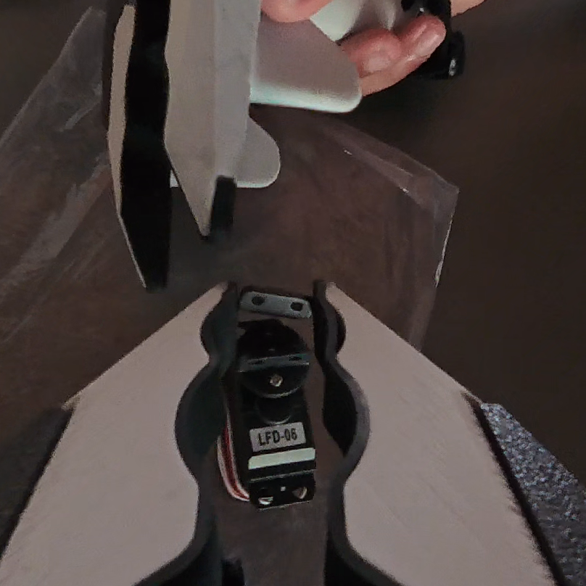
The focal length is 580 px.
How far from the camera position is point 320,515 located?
187 mm

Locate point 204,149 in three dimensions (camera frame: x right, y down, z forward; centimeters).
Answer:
(-2.1, -3.3, 14.1)

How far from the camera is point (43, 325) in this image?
19.5 cm

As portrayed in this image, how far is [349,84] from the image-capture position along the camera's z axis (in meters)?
0.177

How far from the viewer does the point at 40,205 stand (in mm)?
213

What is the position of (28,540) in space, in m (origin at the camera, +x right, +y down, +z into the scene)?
(-0.033, 0.031, 0.069)

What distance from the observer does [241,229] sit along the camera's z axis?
226mm

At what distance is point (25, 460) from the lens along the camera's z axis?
3.18 inches

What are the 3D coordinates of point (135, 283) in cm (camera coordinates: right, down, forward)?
(-5.7, -0.2, 20.8)

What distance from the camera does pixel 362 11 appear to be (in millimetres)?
220

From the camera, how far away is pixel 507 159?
268mm

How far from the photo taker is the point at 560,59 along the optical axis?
30.2 centimetres
